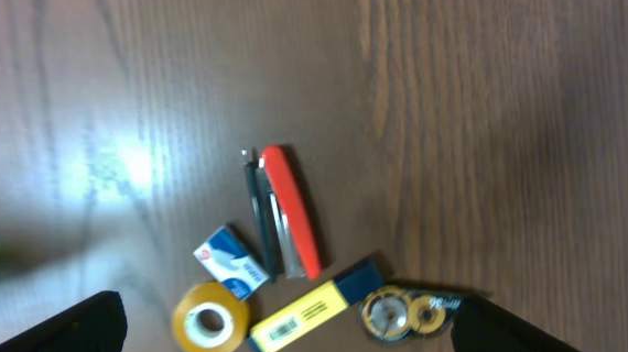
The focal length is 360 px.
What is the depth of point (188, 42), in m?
0.271
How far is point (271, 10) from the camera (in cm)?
26.6
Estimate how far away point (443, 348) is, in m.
0.286
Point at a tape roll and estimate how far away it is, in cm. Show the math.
Pixel: (208, 343)
Endpoints: (181, 302), (239, 344)
Apparent size = √((239 - 181)² + (344 - 302)²) = 72 px
Actual size ≈ 5.5 cm
Distance from the camera = focal length × actual size / apparent size = 360 × 5.5 / 72 = 27.5 cm
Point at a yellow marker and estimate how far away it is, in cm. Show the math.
Pixel: (345, 289)
Endpoints: (251, 346), (377, 270)
Apparent size = √((377 - 251)² + (346 - 270)²) = 147 px
Actual size ≈ 11.3 cm
Distance from the camera = focal length × actual size / apparent size = 360 × 11.3 / 147 = 27.7 cm
